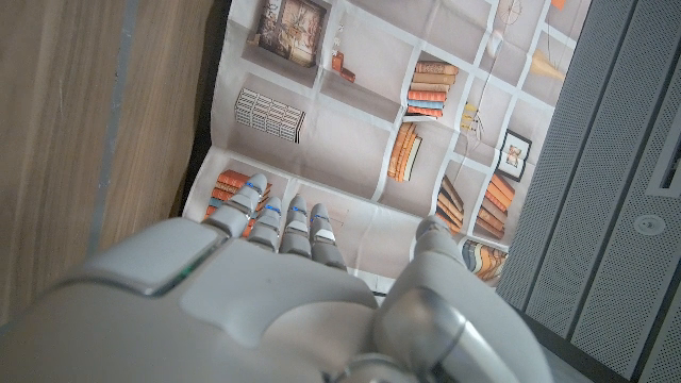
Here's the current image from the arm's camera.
what depth is pixel column 230, row 92 at
(in millimeters) No need to be exact. Digits only.
464

Based on this photo, what's the distance between pixel column 603, row 21 and the bookshelf backdrop seen at column 427, row 96 in millimeters? No need to be exact. Digits only.
1356

Can you tell me which is farther away, pixel column 371, row 184 or pixel column 142, row 204?
pixel column 371, row 184

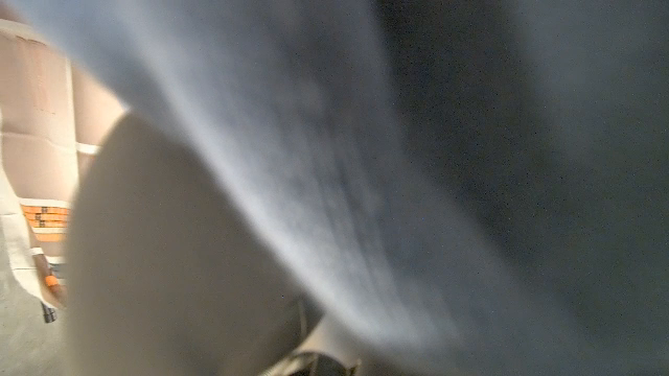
what depth is pixel column 83, row 85 at
(in millimeters) No need to be exact. Digits only.
495

Based on this photo, what's the distance between pixel column 84, row 132 and pixel column 83, row 85 in millimeters? No need to be exact. Digits only.
93

